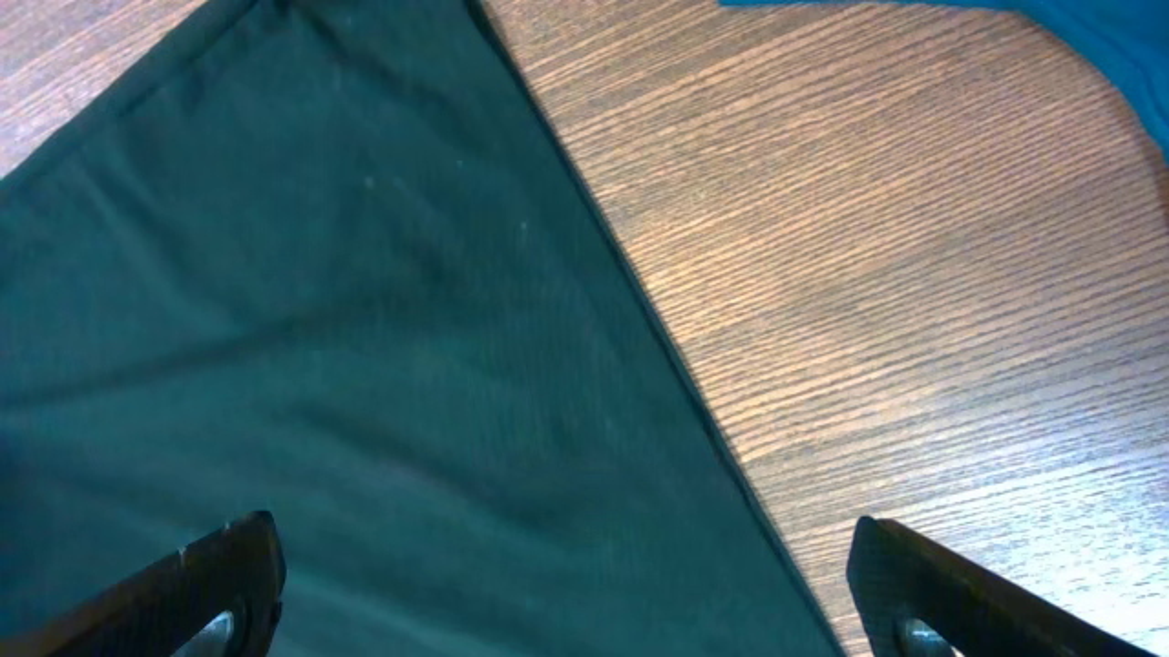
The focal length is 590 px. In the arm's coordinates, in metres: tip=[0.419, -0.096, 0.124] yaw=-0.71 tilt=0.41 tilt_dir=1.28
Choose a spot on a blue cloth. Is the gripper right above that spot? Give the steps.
Blue cloth: at (1115, 48)
Spot straight below the gripper: (642, 397)
Gap right in the picture ≈ 0.146 m
Gap up in the picture ≈ 0.116 m
Picture right, in the arm's axes = (cos(yaw), sin(yaw)) = (cos(-0.71), sin(-0.71)) = (0.758, -0.652)
Picture up, in the arm's axes = (-sin(yaw), cos(yaw)) = (0.652, 0.758)
Move = gap right × picture right + gap up × picture up = 0.146 × (0.758, -0.652) + 0.116 × (0.652, 0.758) = (0.186, -0.007) m
Goal = tip + move = (0.419, -0.096) + (0.186, -0.007) = (0.605, -0.103) m
Length of the move = √(0.186² + (-0.007)²) = 0.186 m
Lined up (within 0.02 m)? 0.186 ≥ 0.02, so no
